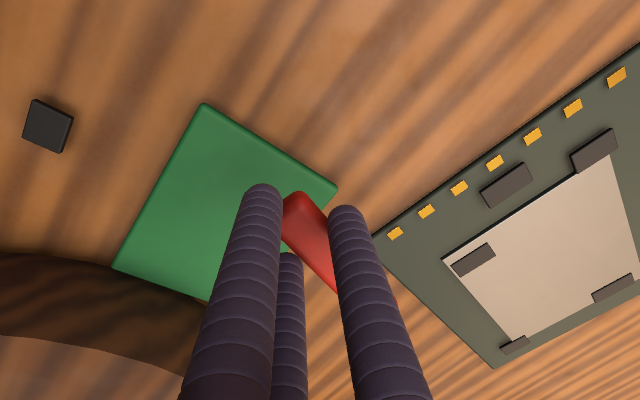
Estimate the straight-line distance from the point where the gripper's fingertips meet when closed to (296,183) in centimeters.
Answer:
6.0

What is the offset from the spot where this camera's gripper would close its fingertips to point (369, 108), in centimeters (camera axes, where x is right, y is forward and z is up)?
(4.1, 4.5, 6.7)

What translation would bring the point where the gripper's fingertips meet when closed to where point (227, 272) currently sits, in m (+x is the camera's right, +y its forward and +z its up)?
(-0.013, -0.063, -0.008)

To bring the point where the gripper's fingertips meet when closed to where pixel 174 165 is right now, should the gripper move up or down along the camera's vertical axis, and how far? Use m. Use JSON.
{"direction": "up", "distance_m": 0.031}

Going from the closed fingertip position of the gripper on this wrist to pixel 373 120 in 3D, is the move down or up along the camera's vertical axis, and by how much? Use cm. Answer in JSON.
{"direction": "up", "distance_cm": 6.1}

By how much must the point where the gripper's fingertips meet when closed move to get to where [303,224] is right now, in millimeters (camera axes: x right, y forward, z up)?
(3, -9, 0)

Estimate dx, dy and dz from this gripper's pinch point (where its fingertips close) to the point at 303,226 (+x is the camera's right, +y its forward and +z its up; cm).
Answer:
(0.3, -0.8, -0.1)

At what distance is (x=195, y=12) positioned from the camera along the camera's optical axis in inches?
5.87

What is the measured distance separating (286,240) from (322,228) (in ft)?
0.056

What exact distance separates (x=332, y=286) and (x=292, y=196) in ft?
0.174

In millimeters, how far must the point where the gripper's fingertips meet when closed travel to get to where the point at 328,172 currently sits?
72

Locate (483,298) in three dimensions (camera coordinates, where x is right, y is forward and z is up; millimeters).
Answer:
(153, 283, -92)

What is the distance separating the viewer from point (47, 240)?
0.665ft

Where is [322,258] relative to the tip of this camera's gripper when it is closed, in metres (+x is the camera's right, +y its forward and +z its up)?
(0.011, 0.002, -0.017)

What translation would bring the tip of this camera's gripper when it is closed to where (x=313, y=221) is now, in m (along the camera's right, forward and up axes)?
(0.007, -0.009, 0.002)

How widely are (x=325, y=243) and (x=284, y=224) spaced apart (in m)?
0.022

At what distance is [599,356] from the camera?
0.395 metres

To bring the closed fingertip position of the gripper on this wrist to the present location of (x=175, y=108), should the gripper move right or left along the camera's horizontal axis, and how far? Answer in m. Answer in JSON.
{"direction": "left", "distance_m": 0.072}

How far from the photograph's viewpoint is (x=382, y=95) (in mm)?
182

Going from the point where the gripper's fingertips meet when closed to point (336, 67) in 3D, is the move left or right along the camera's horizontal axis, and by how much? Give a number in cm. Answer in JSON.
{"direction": "right", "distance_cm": 2.0}
